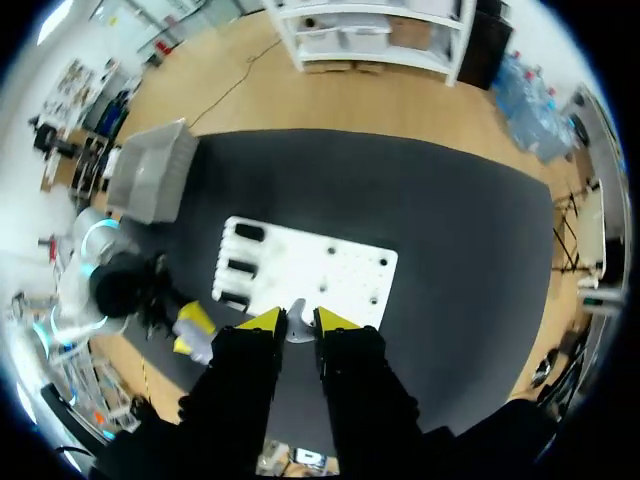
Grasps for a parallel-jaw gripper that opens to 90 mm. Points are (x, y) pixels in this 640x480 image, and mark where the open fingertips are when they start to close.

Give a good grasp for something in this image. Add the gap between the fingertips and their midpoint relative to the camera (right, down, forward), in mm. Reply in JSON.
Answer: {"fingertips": [[237, 308], [241, 287]], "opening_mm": 40, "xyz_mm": [-118, 112, 342]}

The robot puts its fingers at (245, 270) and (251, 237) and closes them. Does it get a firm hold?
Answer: No

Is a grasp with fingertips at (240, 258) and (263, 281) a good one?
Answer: No

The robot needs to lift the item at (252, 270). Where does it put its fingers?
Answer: [[242, 277], [248, 255]]

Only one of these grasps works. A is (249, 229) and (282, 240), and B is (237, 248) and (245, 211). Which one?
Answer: B

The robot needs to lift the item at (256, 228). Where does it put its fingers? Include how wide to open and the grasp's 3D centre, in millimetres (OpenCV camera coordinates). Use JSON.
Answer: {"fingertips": [[250, 245], [256, 219]], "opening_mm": 45, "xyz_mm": [-90, -1, 349]}

